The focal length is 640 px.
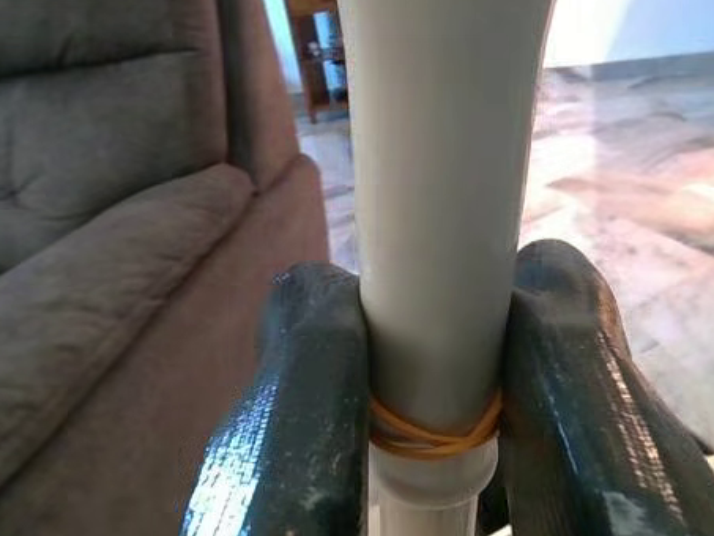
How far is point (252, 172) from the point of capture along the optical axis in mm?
1029

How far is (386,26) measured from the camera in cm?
6.2

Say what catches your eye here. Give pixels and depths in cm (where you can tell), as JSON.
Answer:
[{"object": "broom handle", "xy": [438, 164], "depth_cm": 6.8}, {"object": "orange rubber band", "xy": [448, 443]}]

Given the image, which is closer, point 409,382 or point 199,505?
point 199,505

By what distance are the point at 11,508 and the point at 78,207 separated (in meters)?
0.486

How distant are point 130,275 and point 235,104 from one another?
1.105 feet

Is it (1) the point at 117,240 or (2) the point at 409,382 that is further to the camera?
(1) the point at 117,240

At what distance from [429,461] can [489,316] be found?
0.083 feet

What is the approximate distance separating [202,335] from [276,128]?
38.9 cm

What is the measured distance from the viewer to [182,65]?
92.4cm

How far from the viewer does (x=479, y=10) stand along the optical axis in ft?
0.195

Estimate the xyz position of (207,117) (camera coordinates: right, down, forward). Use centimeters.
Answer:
(-22.0, -22.3, 95.6)

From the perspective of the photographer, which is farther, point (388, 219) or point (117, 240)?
point (117, 240)

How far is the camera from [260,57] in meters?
1.043

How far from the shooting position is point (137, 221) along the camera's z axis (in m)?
0.865

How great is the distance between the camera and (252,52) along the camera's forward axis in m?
1.029

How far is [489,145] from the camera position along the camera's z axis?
6.8cm

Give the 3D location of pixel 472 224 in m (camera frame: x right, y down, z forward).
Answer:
(0.013, -0.005, 0.073)
